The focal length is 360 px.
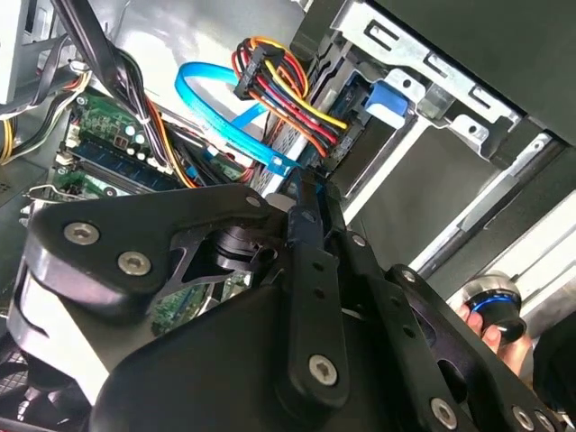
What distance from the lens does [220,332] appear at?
68 millimetres

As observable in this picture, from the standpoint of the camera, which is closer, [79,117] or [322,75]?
[322,75]

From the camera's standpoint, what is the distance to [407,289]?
112mm

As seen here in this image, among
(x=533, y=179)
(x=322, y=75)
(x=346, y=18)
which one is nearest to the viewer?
(x=346, y=18)

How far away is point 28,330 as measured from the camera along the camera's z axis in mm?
72

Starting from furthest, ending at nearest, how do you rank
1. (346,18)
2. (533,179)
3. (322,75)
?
(322,75), (533,179), (346,18)

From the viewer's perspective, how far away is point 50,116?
291 millimetres

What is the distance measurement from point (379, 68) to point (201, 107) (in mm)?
77

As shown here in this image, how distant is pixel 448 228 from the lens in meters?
0.168

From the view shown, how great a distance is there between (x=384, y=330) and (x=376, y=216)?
0.685 ft

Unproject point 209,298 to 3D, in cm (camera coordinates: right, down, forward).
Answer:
(-6.9, 7.3, 31.4)

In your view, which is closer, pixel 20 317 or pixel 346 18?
pixel 20 317

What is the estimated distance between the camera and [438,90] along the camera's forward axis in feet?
0.484

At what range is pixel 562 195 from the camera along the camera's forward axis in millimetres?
150

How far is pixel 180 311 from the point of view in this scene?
40.4 cm

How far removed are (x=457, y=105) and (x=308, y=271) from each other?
10.8 centimetres

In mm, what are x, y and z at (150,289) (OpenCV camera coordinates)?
(-26, 14, 67)

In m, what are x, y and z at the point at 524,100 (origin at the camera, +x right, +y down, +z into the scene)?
(0.086, -0.042, 0.129)

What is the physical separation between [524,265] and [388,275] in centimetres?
36.8

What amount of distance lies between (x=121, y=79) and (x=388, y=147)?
16.8cm

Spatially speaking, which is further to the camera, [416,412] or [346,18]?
[346,18]

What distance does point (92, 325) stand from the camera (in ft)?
0.210

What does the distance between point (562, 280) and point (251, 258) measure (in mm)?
451
